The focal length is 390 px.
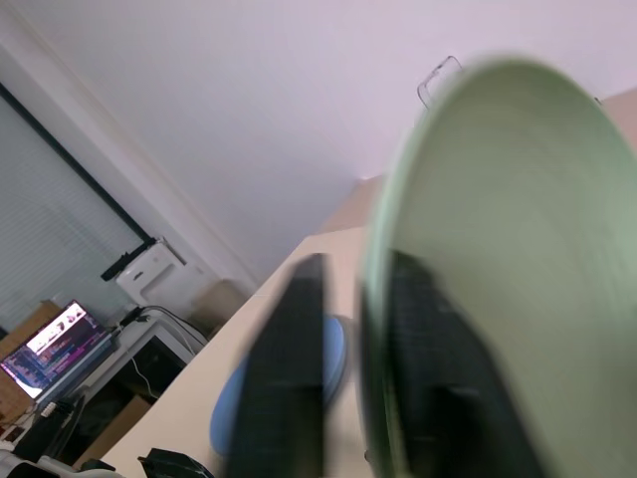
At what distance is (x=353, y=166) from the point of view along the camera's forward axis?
36.62 inches

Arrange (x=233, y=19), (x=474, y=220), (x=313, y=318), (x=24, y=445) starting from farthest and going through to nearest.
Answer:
(x=233, y=19), (x=24, y=445), (x=474, y=220), (x=313, y=318)

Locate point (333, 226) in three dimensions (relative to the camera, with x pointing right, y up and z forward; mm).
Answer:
(47, 24, 818)

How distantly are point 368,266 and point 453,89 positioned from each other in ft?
0.226

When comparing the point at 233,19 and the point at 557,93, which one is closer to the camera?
the point at 557,93

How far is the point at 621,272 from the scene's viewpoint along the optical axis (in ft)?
0.540

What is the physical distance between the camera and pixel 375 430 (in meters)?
0.075

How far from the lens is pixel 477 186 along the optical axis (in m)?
0.135

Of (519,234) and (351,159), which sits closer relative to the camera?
(519,234)

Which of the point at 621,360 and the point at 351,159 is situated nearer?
the point at 621,360

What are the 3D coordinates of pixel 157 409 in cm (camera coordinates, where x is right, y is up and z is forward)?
(-27.9, -31.2, 70.5)

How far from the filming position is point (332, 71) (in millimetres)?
787

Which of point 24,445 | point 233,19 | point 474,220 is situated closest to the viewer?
point 474,220

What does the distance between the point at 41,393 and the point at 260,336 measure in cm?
195.9

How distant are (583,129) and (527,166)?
30 millimetres

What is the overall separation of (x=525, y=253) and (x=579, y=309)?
0.038 metres

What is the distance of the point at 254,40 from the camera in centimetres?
84.8

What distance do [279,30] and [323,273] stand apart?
834 millimetres

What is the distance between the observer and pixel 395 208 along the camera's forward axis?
3.42 inches

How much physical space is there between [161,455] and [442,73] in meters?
0.613

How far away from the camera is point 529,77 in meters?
0.135

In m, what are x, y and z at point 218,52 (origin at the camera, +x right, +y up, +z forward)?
(-0.223, 0.446, 0.935)

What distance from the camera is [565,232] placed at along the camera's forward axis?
15.9 cm
